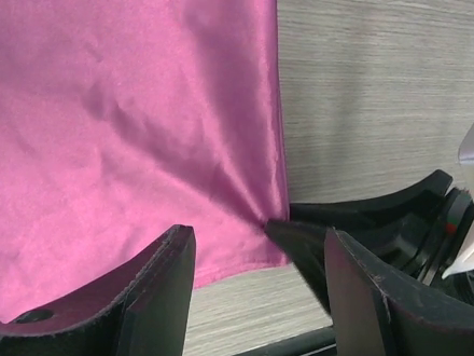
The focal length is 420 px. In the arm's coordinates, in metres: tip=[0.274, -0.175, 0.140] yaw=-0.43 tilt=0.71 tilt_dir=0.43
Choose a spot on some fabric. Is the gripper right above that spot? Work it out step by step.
Fabric: pixel (100, 92)
Where the gripper would land: (156, 149)
Gap right in the picture ≈ -0.027 m
Gap up in the picture ≈ 0.036 m
Picture right, in the arm's axes = (cos(yaw), sin(yaw)) = (cos(-0.43), sin(-0.43)) = (0.909, -0.417)
Picture up, in the arm's axes = (-sin(yaw), cos(yaw)) = (0.417, 0.909)
Move = gap right × picture right + gap up × picture up = -0.027 × (0.909, -0.417) + 0.036 × (0.417, 0.909) = (-0.010, 0.044) m
Goal = tip + move = (0.274, -0.175) + (-0.010, 0.044) = (0.264, -0.131) m
Length of the move = √((-0.010)² + 0.044²) = 0.045 m
Lined up (within 0.02 m)? 0.045 ≥ 0.02, so no
